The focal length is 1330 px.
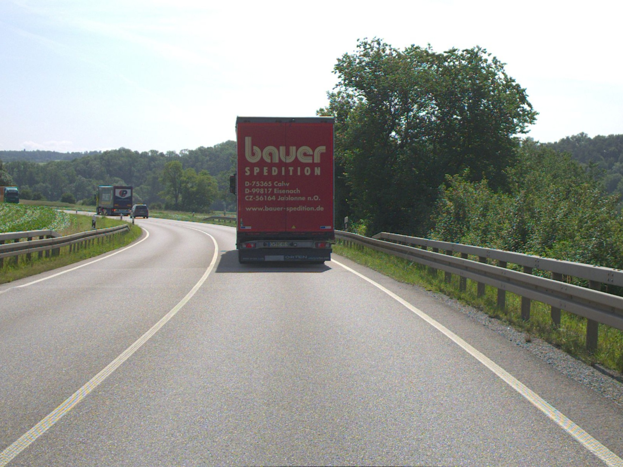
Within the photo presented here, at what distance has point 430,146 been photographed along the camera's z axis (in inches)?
2274

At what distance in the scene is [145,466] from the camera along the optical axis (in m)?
7.77

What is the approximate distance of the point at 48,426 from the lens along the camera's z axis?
9.13 m

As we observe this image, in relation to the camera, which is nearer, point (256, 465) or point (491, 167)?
point (256, 465)

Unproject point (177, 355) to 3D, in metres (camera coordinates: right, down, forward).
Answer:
(-1.34, 1.22, 13.36)

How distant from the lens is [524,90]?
58116 millimetres

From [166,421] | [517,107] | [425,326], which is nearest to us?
[166,421]

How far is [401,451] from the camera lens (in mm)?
8177

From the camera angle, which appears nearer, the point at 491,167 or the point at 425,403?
the point at 425,403

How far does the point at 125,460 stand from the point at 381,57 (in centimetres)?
5261

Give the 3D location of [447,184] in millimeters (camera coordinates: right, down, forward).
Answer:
(5858, -2082, 57130)

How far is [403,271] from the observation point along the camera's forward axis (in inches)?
1176

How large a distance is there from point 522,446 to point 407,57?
2112 inches

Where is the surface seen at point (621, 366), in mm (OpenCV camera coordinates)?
(3082, 1315, 13237)

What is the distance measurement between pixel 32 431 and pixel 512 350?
6410mm

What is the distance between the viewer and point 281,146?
34.0m

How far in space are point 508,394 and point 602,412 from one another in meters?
1.12

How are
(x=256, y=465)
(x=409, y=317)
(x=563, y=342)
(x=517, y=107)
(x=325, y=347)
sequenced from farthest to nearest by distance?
1. (x=517, y=107)
2. (x=409, y=317)
3. (x=563, y=342)
4. (x=325, y=347)
5. (x=256, y=465)

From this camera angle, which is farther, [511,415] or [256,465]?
[511,415]

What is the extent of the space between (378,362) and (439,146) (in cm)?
4604

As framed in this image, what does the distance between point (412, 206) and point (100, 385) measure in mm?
49626

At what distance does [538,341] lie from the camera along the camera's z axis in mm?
14977

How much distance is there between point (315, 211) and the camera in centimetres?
3406
